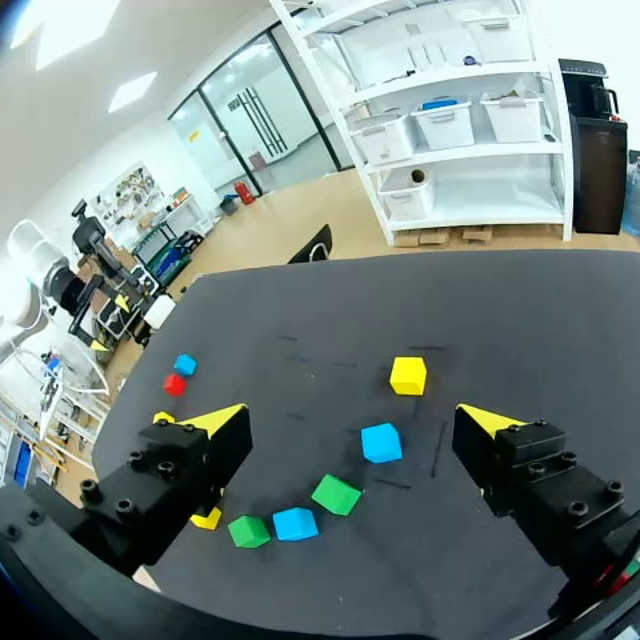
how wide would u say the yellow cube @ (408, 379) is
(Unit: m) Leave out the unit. 0.036
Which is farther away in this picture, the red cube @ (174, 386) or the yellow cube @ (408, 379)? red cube
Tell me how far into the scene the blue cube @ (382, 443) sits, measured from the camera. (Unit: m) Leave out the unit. 0.239
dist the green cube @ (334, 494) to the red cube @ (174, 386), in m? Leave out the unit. 0.390
